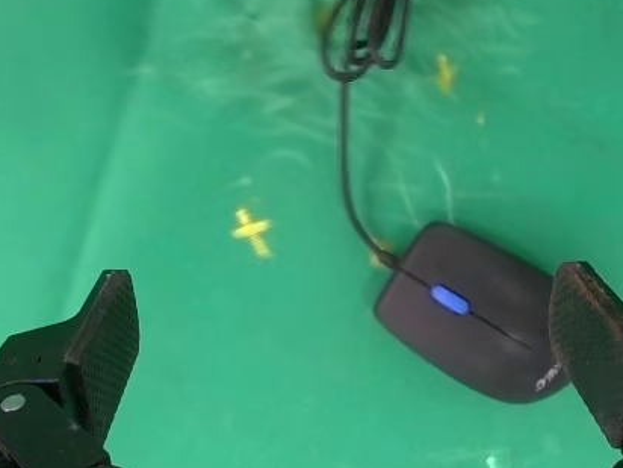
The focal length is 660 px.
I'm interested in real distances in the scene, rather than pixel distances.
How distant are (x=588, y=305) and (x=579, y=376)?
0.053ft

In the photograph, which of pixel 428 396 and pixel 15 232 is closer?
pixel 15 232

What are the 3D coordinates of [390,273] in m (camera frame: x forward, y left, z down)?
(0.278, -0.033, 0.017)

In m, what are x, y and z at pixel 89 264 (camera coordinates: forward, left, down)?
(0.239, 0.081, 0.011)

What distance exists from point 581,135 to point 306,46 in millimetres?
129

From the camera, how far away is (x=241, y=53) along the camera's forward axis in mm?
233

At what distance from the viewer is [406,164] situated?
0.265m

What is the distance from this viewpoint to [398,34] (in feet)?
0.809

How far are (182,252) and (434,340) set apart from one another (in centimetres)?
11.5

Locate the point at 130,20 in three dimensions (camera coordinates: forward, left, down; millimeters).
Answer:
(220, 60, -71)

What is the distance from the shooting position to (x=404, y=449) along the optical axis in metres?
0.309

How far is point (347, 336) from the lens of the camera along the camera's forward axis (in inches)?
11.05

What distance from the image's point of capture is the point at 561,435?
1.103 feet

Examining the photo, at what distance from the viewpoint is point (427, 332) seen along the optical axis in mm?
283

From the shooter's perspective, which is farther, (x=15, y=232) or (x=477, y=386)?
(x=477, y=386)

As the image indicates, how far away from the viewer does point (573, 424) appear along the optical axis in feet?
1.105

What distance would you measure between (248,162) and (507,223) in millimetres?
118

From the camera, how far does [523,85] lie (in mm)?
270

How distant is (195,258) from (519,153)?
14.1 cm

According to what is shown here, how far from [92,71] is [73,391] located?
142 mm
